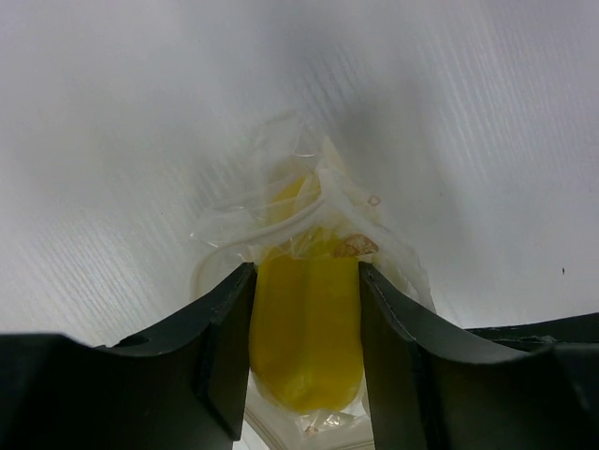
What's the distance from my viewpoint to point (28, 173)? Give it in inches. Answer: Relative to the camera, point (28, 173) sits at a depth of 6.1 inches.
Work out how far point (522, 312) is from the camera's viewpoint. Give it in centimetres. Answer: The distance between the lens and point (522, 312) is 20.7 centimetres.
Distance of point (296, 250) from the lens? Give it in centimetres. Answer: Point (296, 250) sits 13.3 centimetres from the camera.
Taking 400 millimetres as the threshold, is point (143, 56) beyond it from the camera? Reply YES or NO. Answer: NO.
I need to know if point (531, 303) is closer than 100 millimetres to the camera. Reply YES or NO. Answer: NO.
